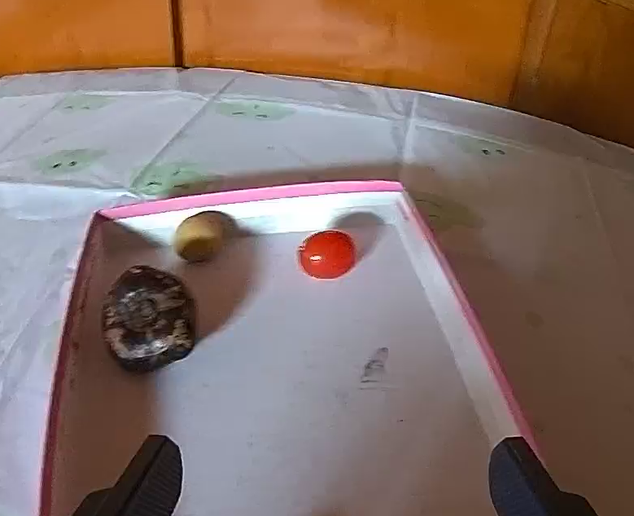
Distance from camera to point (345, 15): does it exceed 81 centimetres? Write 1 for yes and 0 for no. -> 0
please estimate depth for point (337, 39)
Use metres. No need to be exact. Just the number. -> 0.50
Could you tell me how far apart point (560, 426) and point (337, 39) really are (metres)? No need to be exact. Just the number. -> 0.43
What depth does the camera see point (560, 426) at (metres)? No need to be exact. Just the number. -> 0.22
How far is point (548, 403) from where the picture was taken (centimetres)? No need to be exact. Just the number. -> 23
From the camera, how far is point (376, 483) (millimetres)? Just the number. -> 192
